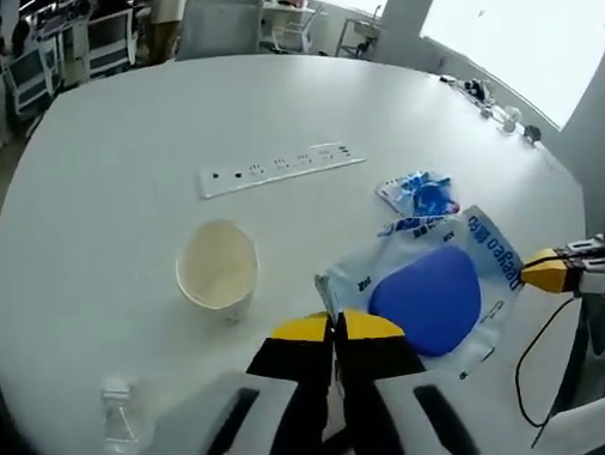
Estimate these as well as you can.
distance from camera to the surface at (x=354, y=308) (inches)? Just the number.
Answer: 5.3
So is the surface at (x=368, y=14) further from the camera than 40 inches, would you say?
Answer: yes
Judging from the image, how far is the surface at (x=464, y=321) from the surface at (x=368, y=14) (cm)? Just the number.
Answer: 349.8
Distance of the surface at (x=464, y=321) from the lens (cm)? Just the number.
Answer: 14.9
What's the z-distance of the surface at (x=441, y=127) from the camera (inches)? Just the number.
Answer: 24.6
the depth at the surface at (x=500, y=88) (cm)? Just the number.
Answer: 142.4
